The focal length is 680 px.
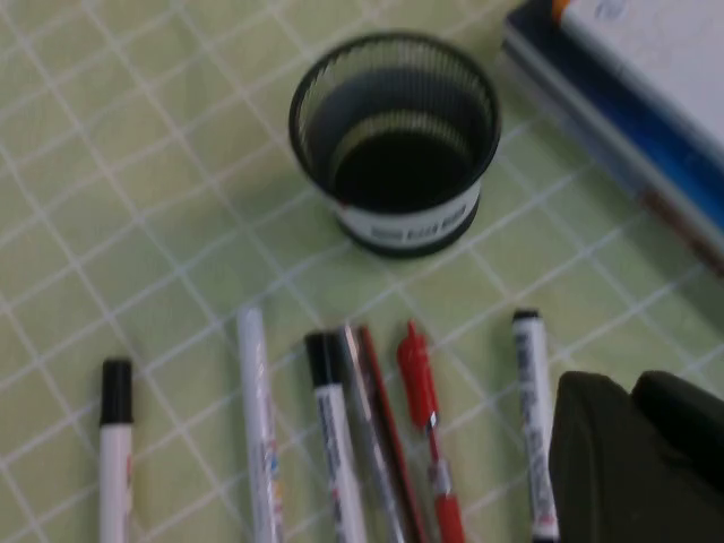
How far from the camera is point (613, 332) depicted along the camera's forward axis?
1.172 feet

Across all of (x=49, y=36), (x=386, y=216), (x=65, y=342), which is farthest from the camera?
(x=49, y=36)

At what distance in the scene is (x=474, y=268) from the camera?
0.374 metres

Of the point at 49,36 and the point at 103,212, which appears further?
the point at 49,36

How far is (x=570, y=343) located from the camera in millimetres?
358

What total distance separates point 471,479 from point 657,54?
0.229 metres

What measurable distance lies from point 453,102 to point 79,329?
24.1cm

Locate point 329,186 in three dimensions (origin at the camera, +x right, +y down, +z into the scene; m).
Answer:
(-0.011, -0.041, 0.293)

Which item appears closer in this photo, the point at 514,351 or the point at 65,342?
the point at 514,351

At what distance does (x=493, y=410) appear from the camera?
1.164 ft

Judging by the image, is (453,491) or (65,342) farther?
(65,342)

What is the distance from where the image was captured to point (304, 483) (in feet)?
1.174

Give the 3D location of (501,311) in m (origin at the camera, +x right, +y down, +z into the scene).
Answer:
(0.078, 0.016, 0.366)

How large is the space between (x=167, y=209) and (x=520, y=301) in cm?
20.9

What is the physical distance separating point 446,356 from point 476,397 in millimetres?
26

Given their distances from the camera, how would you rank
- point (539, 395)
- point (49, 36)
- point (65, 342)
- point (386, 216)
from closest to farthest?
point (386, 216)
point (539, 395)
point (65, 342)
point (49, 36)

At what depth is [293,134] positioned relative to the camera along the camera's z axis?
11.82 inches

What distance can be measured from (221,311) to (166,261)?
0.148 feet

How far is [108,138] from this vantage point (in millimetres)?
422

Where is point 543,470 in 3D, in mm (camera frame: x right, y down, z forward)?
(90, 91, 330)

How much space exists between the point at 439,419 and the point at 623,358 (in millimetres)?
100

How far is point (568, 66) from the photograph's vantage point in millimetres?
362

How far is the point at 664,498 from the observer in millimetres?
73
